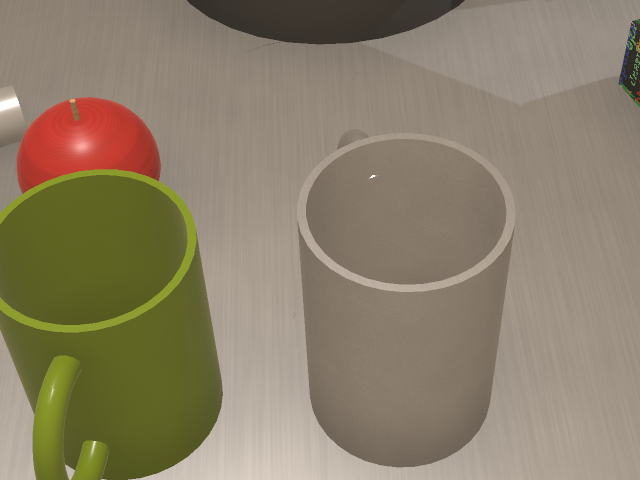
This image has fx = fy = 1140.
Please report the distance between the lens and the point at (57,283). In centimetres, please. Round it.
44 cm.
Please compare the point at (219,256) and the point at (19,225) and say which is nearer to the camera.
The point at (19,225).
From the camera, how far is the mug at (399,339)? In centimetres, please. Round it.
37 cm.
